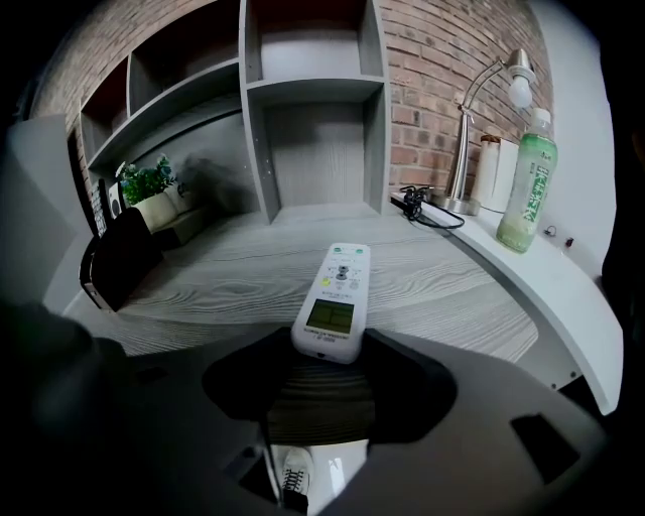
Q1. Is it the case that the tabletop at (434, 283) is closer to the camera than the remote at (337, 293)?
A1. no

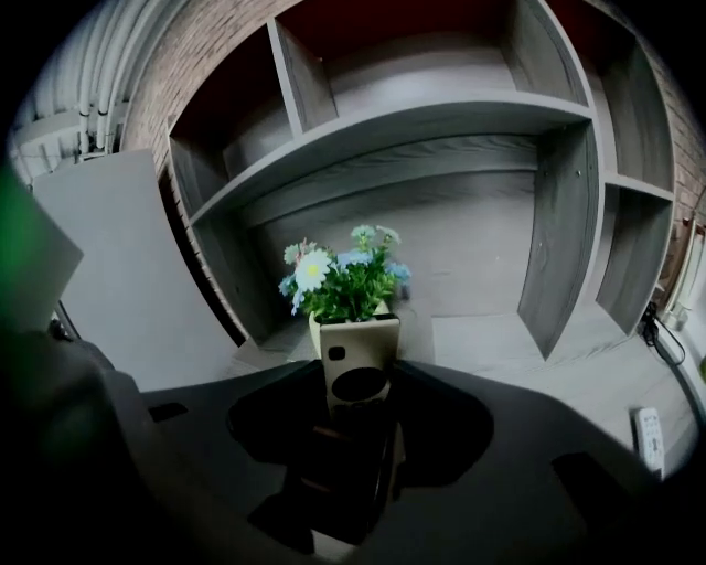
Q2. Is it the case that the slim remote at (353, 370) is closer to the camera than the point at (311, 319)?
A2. yes

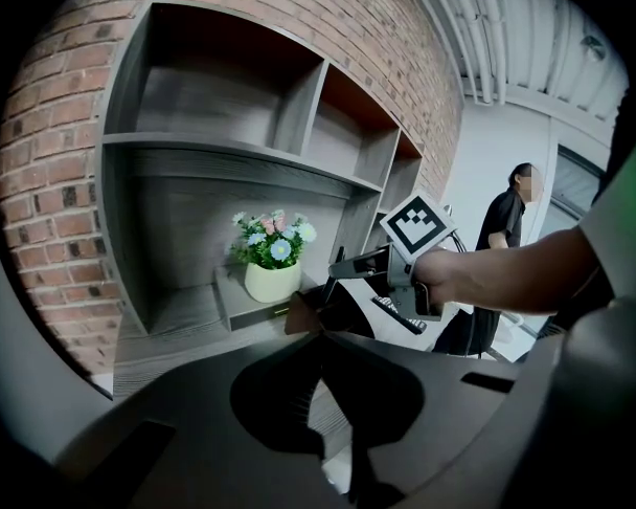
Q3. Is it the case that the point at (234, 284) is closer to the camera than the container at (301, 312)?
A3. no

